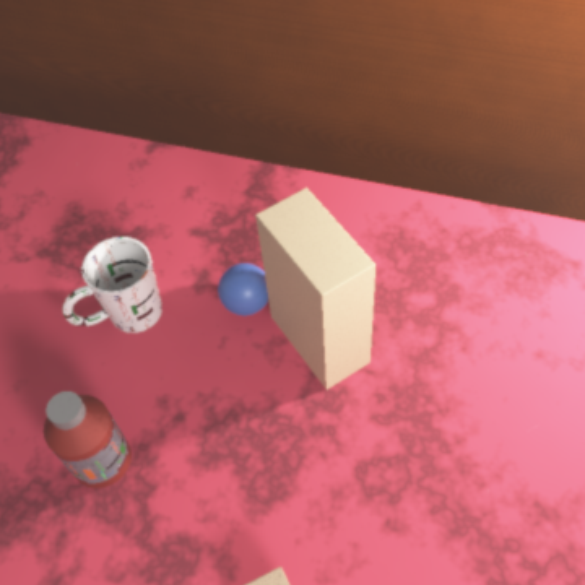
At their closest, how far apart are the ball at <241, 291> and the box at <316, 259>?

0.005 meters

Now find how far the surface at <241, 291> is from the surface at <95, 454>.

0.222 meters

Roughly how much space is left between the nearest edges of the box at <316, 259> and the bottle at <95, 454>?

0.196 meters

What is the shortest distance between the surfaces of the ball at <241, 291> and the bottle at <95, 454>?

0.167 meters

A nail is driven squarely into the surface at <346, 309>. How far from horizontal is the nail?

0 deg

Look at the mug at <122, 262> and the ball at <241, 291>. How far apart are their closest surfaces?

0.065 meters

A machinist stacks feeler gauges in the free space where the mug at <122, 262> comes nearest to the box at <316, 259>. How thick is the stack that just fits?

0.117 meters

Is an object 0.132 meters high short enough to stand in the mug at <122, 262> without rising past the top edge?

no

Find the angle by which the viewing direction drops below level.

57 deg

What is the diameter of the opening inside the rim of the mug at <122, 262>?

0.066 meters

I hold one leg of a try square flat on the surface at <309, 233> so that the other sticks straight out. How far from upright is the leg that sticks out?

0 deg

